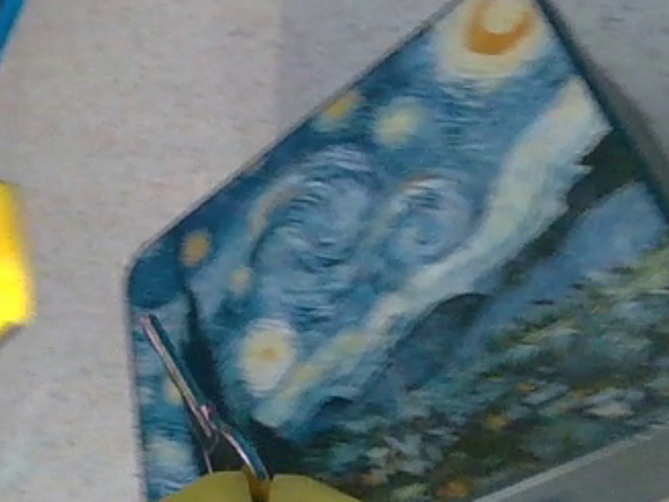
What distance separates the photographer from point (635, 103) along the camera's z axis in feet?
0.884

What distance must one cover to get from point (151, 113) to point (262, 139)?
0.352 ft

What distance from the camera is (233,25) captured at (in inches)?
17.10

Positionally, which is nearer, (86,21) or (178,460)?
(178,460)

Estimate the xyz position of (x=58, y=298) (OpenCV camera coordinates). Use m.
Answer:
(-0.165, 0.029, 0.465)

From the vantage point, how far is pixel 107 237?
1.483ft

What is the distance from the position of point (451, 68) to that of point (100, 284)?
281 mm

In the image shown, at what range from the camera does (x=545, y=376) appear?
0.179m

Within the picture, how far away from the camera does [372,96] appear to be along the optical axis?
239mm

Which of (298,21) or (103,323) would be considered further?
(103,323)

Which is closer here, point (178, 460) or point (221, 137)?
point (178, 460)

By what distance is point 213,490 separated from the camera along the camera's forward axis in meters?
0.086

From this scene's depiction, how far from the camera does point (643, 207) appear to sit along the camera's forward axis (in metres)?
0.177

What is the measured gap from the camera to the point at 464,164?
210mm

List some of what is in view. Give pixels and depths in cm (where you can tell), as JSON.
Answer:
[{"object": "key", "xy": [190, 384]}, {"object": "painted box", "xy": [453, 268], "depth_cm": 20.2}]

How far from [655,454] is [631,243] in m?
0.045

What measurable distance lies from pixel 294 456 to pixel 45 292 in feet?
1.025

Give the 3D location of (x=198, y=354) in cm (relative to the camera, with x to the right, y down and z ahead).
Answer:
(-4.4, 3.3, 25.3)
